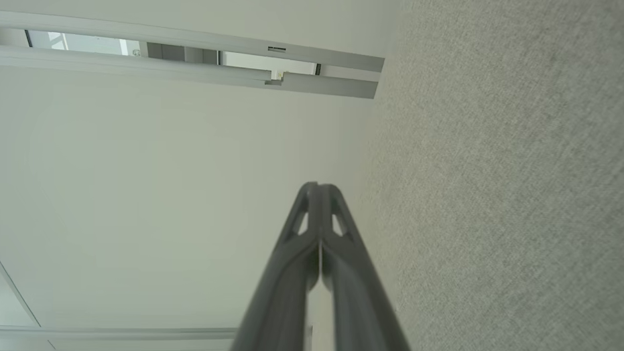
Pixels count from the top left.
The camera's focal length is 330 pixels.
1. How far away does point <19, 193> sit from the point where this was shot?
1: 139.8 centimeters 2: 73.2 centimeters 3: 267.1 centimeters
2
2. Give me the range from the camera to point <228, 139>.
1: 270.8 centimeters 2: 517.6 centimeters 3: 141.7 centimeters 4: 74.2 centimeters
4
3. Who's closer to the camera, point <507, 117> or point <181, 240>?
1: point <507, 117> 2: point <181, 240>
1
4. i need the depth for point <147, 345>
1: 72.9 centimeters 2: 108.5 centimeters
2
